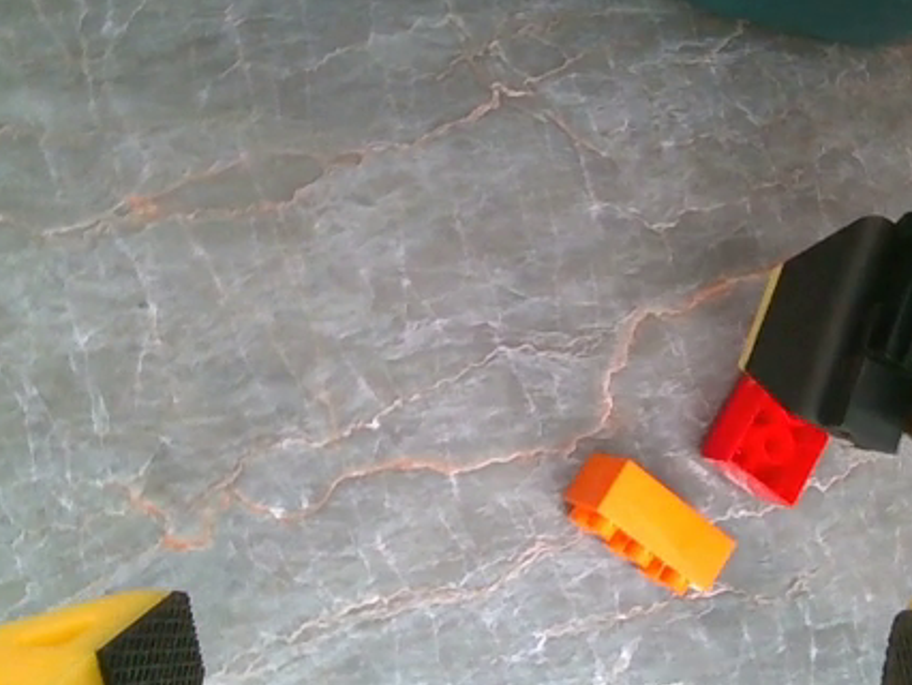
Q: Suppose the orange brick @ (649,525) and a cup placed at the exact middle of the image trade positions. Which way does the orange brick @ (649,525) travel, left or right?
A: Left.
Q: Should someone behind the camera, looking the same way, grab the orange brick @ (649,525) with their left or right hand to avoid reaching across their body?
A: Right.
